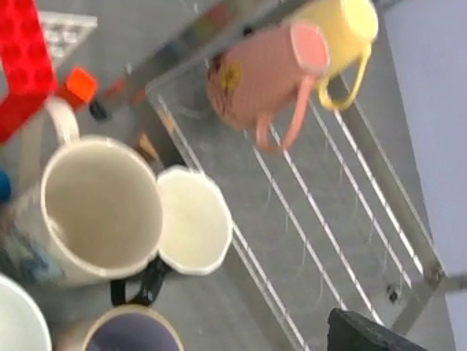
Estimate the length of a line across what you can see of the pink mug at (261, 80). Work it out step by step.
Actual size ≈ 10.7 cm
Edge pixels: (241, 128), (287, 24)
Apparent size = √((287 - 241)² + (128 - 24)²) = 114 px
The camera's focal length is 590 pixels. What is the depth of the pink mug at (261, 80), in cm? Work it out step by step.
Distance from the camera = focal length × actual size / apparent size = 590 × 10.7 / 114 = 55.4 cm
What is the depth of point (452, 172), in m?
0.871
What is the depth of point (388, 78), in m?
0.894
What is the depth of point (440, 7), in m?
0.888
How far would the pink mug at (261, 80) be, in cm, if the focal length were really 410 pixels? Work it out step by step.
Distance from the camera = focal length × actual size / apparent size = 410 × 10.7 / 114 = 38.5 cm
